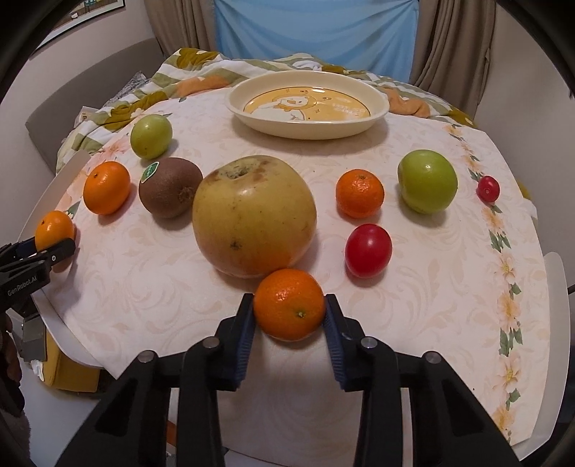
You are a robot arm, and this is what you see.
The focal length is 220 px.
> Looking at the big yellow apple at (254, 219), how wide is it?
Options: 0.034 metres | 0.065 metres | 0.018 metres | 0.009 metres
0.065 metres
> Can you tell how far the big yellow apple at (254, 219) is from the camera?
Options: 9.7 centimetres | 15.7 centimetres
9.7 centimetres
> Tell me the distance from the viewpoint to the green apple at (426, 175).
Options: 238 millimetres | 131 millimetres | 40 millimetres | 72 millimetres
131 millimetres
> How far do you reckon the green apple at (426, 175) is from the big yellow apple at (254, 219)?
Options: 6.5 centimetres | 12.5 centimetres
12.5 centimetres
